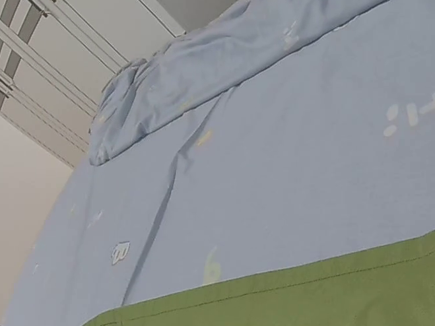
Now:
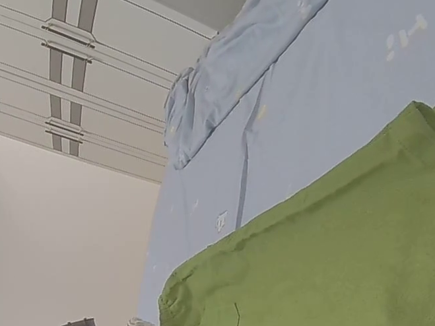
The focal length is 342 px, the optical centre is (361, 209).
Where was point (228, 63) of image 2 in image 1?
[184, 68]
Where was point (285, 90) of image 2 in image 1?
[240, 122]
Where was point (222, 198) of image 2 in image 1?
[129, 223]
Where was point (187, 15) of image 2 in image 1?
[161, 3]
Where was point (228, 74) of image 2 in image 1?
[180, 80]
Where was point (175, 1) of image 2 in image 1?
out of view
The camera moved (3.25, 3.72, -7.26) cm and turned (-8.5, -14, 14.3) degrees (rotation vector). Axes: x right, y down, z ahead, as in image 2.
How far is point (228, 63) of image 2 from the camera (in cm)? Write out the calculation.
Same point in image 1: (184, 68)
Lens distortion: too large to triangulate
Depth by eye ≈ 68.2 cm
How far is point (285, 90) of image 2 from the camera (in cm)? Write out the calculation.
Same point in image 1: (240, 122)
Lens distortion: too large to triangulate
Depth by eye ≈ 47.6 cm
